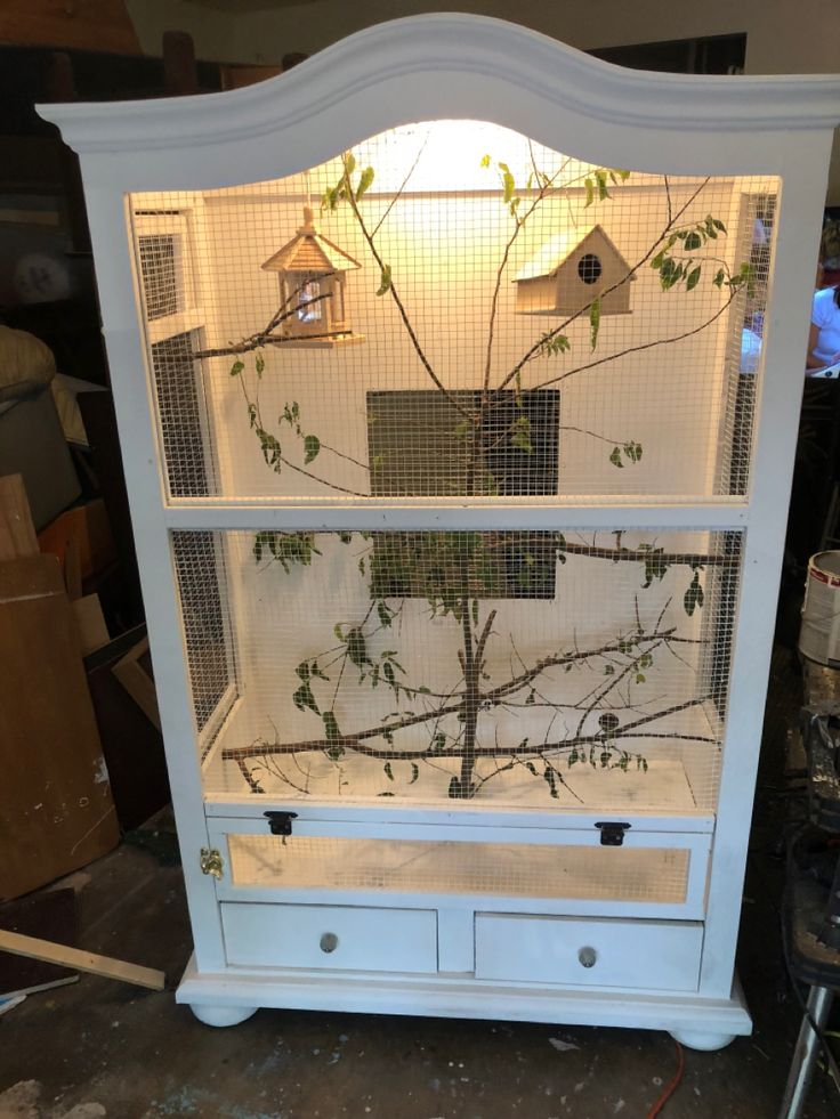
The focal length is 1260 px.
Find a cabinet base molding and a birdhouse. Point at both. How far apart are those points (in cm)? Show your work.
Cabinet base molding: at (459, 999), depth ≈ 233.4 cm
Birdhouse: at (313, 288), depth ≈ 211.3 cm
Difference across the image ≈ 129.1 cm
Depth difference = 233.4 − 211.3 = 22.1 cm
Total distance = √(difference across the image² + depth difference²) = √(129.1² + 22.1²) = 131.0 cm
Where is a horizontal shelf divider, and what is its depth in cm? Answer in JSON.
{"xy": [457, 513], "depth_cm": 203.5}
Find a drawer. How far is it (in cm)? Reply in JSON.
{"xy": [588, 951], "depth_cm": 231.0}
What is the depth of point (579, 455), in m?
2.319
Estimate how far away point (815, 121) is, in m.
1.827
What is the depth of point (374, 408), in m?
2.293
